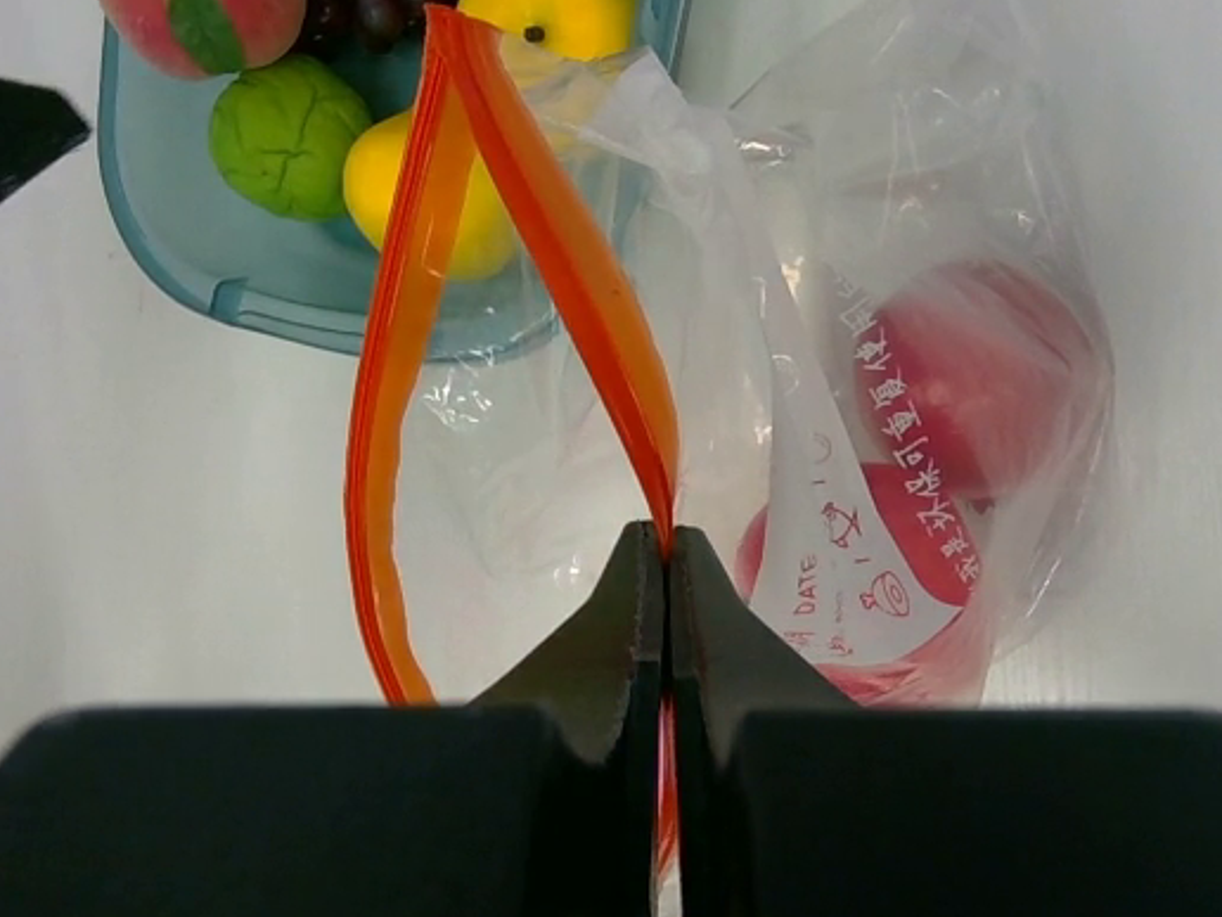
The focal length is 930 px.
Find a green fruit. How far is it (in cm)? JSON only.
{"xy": [285, 122], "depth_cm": 37.9}
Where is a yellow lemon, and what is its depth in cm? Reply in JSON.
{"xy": [361, 178], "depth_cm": 35.9}
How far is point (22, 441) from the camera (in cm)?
53.4
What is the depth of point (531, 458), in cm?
41.7
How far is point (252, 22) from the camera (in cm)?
34.9
